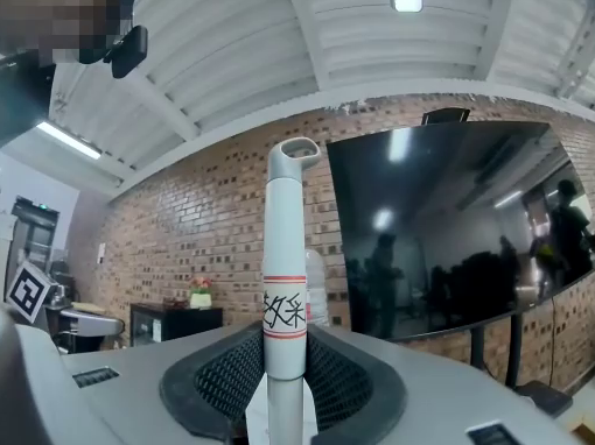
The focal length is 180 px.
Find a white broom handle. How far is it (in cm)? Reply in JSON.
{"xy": [285, 282], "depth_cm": 8.3}
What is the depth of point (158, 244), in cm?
145.1
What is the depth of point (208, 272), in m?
1.162
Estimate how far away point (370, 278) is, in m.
0.487
